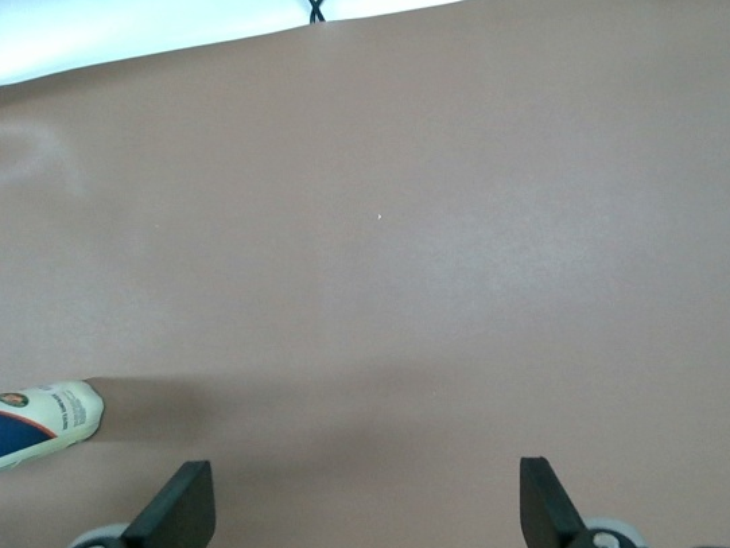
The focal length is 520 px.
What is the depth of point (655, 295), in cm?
57.7
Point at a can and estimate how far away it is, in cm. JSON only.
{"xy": [19, 426], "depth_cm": 47.8}
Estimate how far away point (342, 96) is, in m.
0.609
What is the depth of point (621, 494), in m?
0.567
